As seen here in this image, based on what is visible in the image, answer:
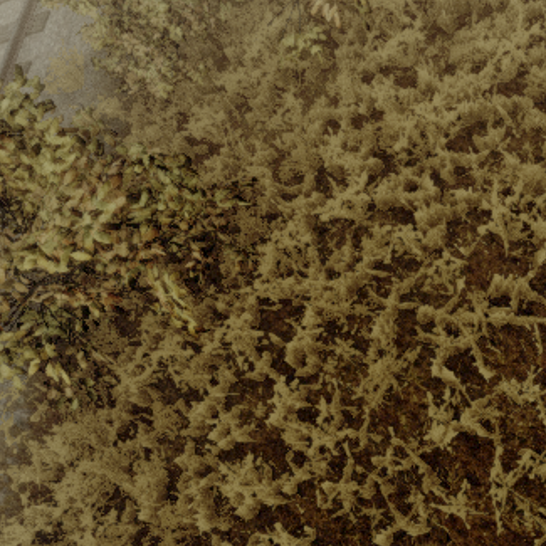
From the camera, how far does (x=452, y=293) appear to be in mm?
5248

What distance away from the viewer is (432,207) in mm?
5111

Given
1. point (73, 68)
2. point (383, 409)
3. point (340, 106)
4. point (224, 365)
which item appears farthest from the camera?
point (73, 68)

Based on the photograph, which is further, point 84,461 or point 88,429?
point 88,429

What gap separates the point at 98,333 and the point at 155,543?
223 cm

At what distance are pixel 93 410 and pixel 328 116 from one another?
445 centimetres

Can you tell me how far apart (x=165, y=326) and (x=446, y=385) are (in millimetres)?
3043

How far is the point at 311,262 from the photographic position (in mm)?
5370

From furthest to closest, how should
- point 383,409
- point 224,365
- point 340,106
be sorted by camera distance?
point 340,106, point 224,365, point 383,409

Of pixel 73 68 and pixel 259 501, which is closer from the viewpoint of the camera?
pixel 259 501

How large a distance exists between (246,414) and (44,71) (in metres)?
6.28

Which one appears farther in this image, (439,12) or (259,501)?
(439,12)

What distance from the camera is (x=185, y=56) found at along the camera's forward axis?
7.69 metres

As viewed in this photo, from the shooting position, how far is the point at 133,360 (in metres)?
5.90

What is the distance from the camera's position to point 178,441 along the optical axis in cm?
591

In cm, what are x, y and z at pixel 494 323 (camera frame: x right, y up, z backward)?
(180, -38, -493)

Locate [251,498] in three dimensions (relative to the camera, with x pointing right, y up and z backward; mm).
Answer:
(-242, -1966, -5072)

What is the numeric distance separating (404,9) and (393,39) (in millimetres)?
560

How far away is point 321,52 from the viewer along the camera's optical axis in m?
6.45

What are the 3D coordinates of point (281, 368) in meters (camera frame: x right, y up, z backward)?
(0.04, -0.94, -5.69)

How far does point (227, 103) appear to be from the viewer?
22.6 ft

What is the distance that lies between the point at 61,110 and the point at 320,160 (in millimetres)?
4326

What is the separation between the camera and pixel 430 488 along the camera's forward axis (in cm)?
459
